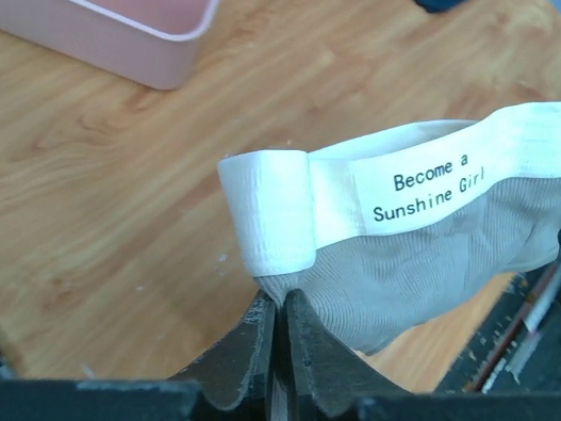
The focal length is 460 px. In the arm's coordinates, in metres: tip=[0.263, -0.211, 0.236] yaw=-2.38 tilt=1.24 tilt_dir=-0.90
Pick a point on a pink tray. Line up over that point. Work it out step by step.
Pink tray: pixel (125, 25)
Where the gripper would land: (280, 296)
Gap right in the image ≈ -0.079 m
Gap up in the image ≈ 0.217 m
Image right, in the arm's axes = (cos(yaw), sin(yaw)) = (cos(-2.38), sin(-2.38)) = (-0.724, -0.690)
Image up, in the arm's axes = (-sin(yaw), cos(yaw)) = (0.690, -0.724)
Move = gap right × image right + gap up × image up = -0.079 × (-0.724, -0.690) + 0.217 × (0.690, -0.724) = (0.207, -0.103) m
New position = tip + move = (0.263, -0.211) + (0.207, -0.103) = (0.470, -0.314) m
Distance to move = √(0.207² + (-0.103)²) = 0.231 m
Lined up already (within 0.02 m)? 0.231 ≥ 0.02, so no
